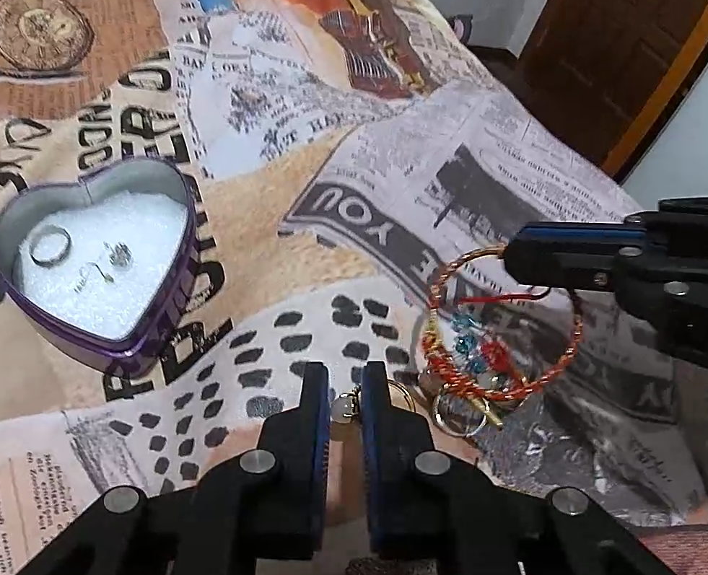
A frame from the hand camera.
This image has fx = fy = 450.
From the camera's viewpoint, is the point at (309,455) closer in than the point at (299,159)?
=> yep
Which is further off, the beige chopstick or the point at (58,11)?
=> not in view
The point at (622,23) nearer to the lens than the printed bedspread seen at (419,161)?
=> nope
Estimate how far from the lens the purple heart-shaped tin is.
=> ~0.173 m
